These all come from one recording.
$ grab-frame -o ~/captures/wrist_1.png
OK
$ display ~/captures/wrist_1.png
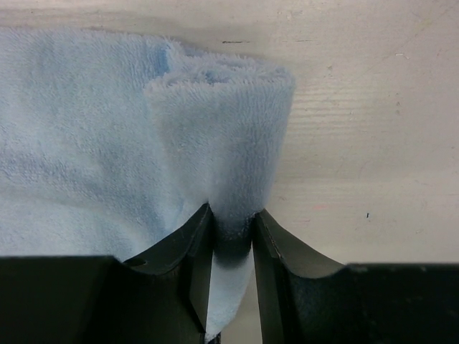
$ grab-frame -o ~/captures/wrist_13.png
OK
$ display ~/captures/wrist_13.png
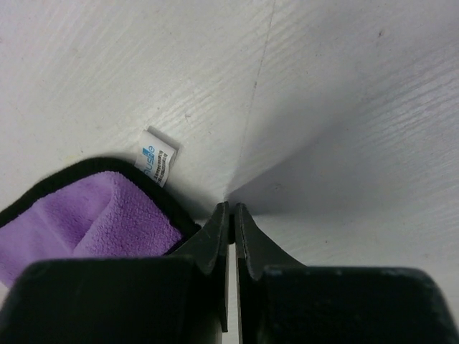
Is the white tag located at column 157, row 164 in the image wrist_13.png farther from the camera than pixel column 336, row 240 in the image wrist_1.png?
nope

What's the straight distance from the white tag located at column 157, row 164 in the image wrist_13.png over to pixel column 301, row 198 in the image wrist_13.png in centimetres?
roughly 7.7 centimeters

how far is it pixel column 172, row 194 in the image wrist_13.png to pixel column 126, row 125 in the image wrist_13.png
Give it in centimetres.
roughly 4.5 centimeters

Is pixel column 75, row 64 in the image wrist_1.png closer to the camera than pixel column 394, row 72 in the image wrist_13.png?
nope

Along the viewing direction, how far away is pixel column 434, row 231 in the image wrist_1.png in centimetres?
roughly 19.9 centimeters

